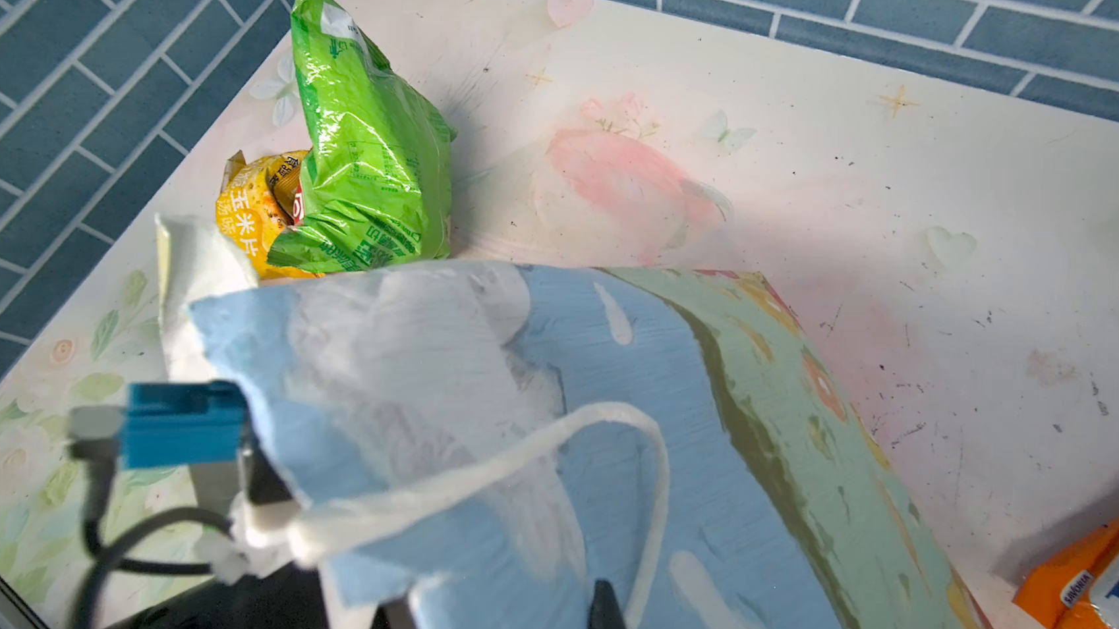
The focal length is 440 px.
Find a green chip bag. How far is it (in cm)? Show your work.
Pixel: (379, 163)
Endpoints: (307, 125), (451, 139)
Size in the image = sqrt((451 - 307)**2 + (139 - 125)**2) = 145 px
True size ~ 10.7 cm
Distance = focal length * true size / size in the image = 440 * 10.7 / 145 = 32.5 cm
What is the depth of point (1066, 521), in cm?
27.9
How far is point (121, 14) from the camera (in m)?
0.45
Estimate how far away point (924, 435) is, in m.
0.31
